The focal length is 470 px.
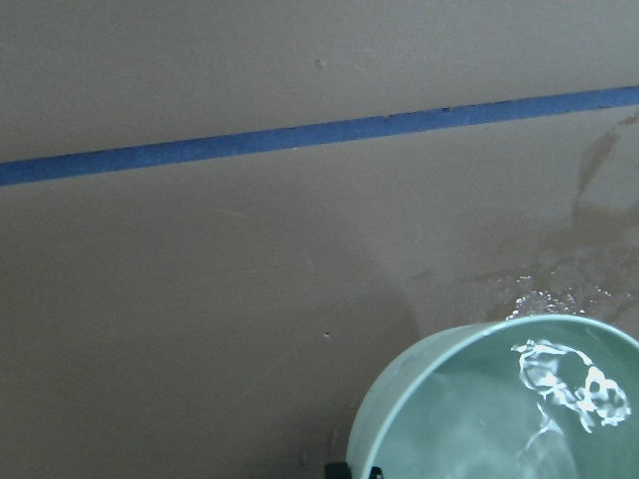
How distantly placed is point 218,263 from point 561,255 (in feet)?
0.572

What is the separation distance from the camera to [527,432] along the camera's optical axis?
207 mm

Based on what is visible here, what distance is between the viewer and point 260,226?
218 millimetres

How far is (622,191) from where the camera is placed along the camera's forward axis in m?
0.248

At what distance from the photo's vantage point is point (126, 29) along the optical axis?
0.205 metres

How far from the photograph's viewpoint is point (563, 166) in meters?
0.242

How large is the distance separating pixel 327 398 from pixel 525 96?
18.0 centimetres

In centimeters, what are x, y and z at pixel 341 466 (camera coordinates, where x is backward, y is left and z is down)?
(-17.1, -0.8, 8.3)

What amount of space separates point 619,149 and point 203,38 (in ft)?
0.711

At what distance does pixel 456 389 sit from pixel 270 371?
0.085 meters

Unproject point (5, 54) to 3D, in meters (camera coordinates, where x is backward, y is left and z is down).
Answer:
(-0.197, 0.132, -0.078)

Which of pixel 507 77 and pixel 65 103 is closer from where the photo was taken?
pixel 65 103

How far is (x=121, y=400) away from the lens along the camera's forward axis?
21.0 centimetres

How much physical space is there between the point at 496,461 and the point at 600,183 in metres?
0.150

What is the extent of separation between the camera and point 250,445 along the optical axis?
22.1 cm

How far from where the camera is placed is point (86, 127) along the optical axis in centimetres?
20.4

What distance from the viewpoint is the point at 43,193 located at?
7.95 inches

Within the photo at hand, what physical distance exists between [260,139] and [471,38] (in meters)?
0.114

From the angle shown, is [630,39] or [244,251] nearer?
[244,251]

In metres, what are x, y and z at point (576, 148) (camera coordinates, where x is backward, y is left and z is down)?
(-0.243, -0.133, -0.047)
